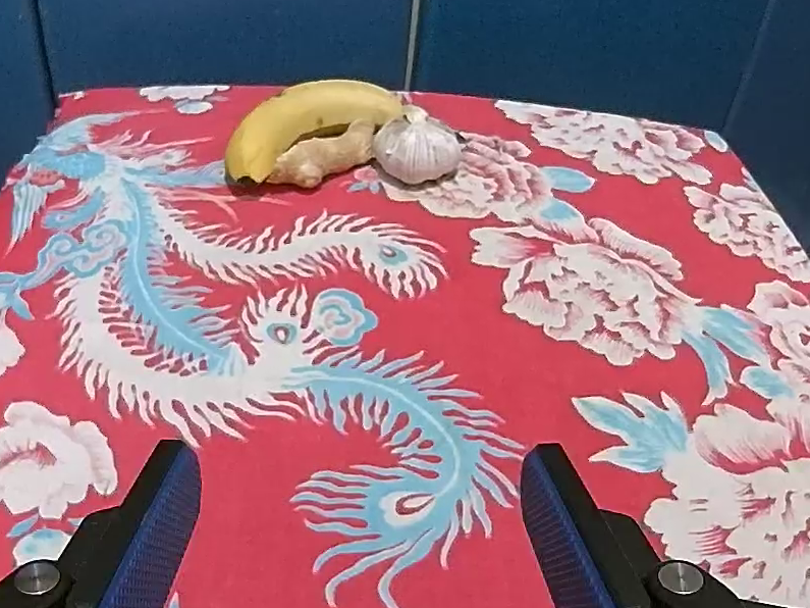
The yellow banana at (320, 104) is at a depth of 0.42 m.
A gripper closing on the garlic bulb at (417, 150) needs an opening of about 0.05 m.
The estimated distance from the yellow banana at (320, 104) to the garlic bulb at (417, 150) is 0.08 m.
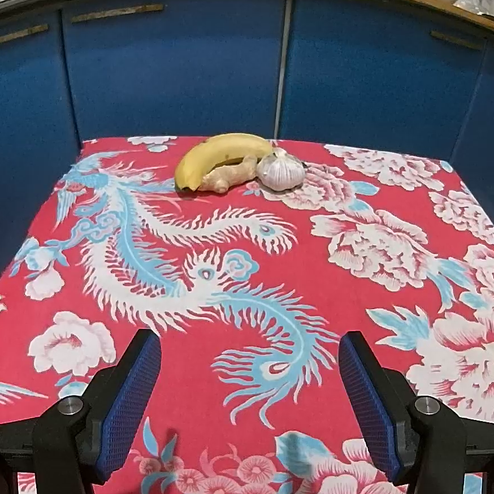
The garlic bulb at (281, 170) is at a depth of 0.38 m.
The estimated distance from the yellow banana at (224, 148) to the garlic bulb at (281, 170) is 0.08 m.
